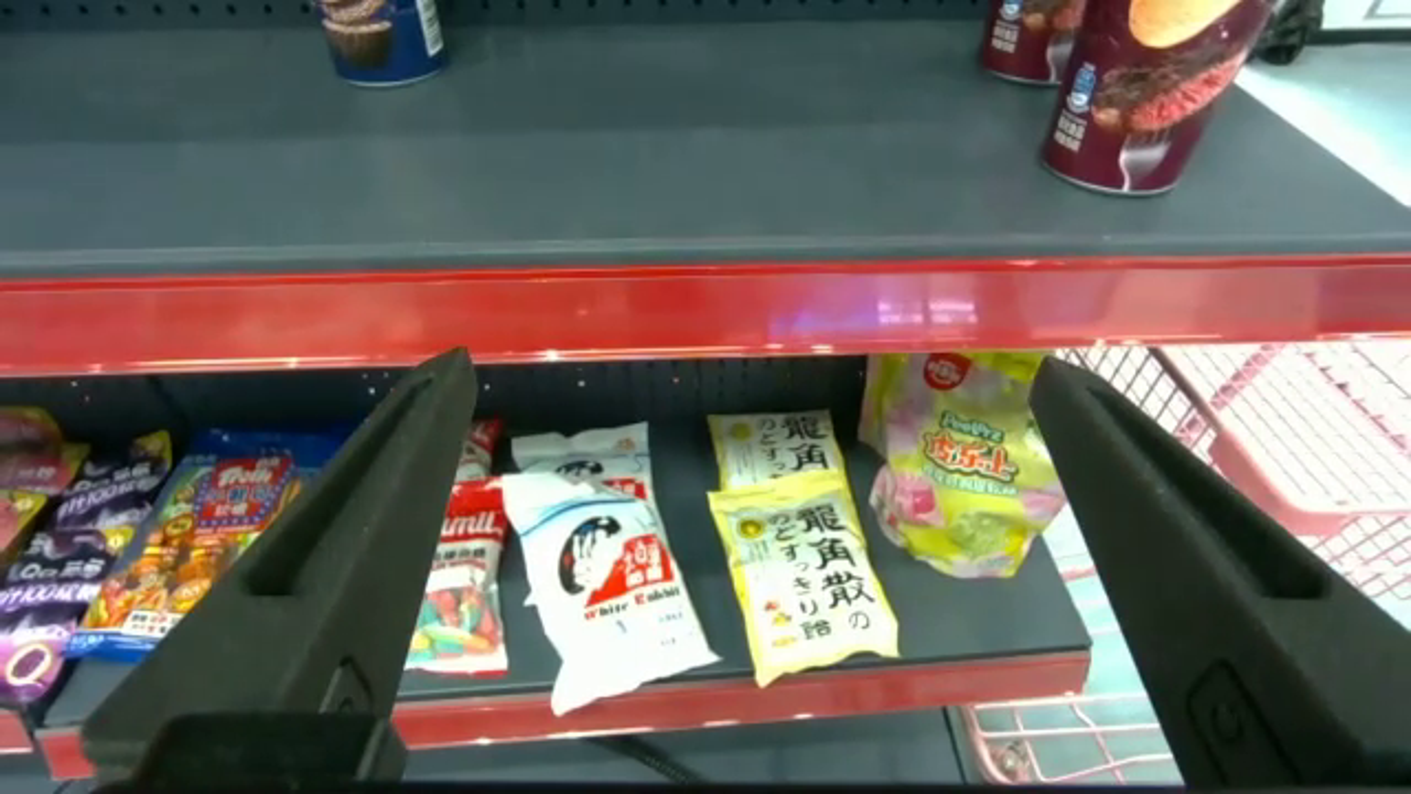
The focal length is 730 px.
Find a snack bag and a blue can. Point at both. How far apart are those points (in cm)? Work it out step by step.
Snack bag: pixel (816, 607), depth ≈ 61.1 cm
Blue can: pixel (384, 31), depth ≈ 40.4 cm
Offset in the image plane ≈ 46.2 cm
Depth offset = 61.1 - 40.4 = 20.7 cm
Distance = √(offset in the image plane² + depth offset²) = √(46.2² + 20.7²) = 50.6 cm
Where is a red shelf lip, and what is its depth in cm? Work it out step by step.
Pixel: (267, 320)
Edge pixels: (704, 263), (706, 355)
Size in the image = √((706 - 704)² + (355 - 263)²) = 92 px
True size ≈ 3.8 cm
Distance = focal length · true size / size in the image = 730 · 3.8 / 92 = 30.2 cm
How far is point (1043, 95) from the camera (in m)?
0.42
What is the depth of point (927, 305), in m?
0.31
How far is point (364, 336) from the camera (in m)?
0.30
